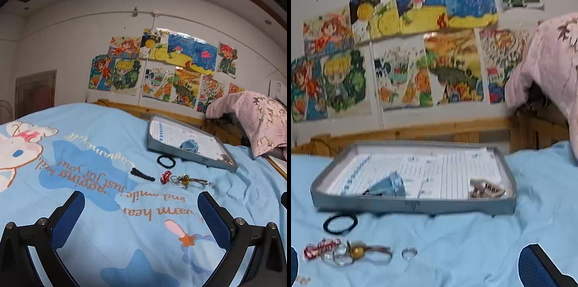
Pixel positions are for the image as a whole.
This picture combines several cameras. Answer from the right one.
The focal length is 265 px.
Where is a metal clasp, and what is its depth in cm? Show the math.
Location: (485, 189)
Endpoints: (471, 188), (504, 188)
Apparent size = 504 - 471 = 33 px
True size ≈ 5.5 cm
Depth = focal length * true size / apparent size = 265 * 5.5 / 33 = 44.2 cm
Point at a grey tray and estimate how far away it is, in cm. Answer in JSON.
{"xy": [416, 204], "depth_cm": 40.4}
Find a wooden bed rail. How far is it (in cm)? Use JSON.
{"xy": [425, 131], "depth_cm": 126.3}
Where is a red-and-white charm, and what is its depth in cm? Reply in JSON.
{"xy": [319, 250], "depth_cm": 35.5}
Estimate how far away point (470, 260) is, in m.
0.288
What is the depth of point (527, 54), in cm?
63.1
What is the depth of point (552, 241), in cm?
25.4
